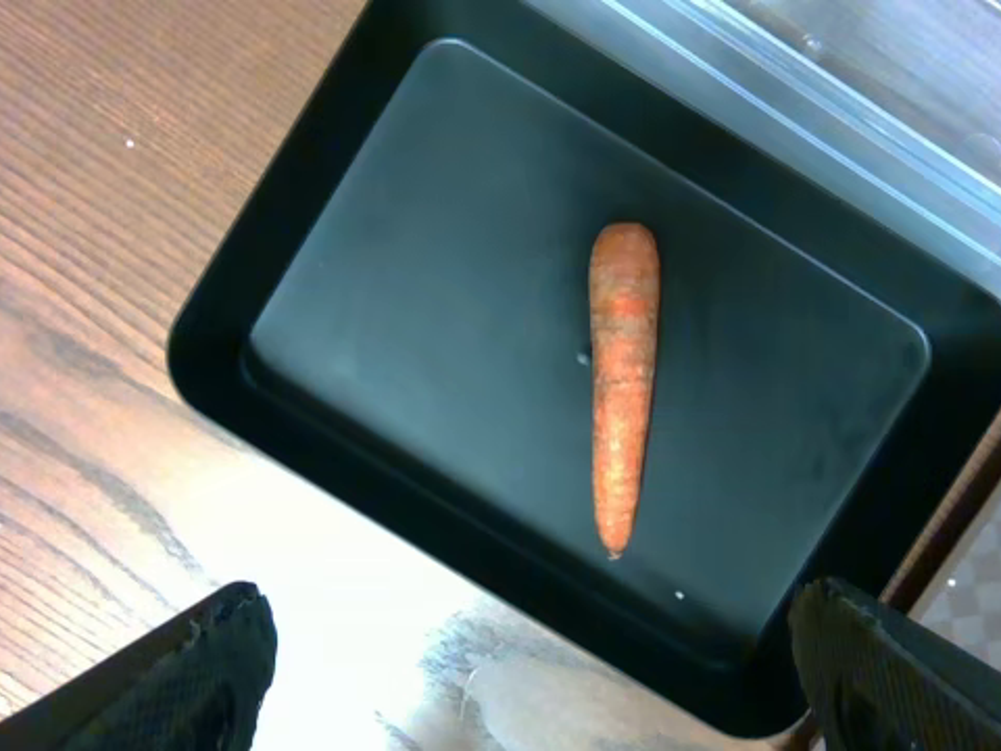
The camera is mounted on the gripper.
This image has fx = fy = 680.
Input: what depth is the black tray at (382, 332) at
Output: Looks like 27.9 centimeters.
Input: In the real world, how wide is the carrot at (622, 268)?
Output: Somewhere near 2.1 centimeters.
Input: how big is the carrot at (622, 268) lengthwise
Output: Around 12.7 centimeters long.
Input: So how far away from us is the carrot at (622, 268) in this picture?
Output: About 25.3 centimeters.
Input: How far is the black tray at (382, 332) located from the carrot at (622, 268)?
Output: I'd say 10.1 centimeters.
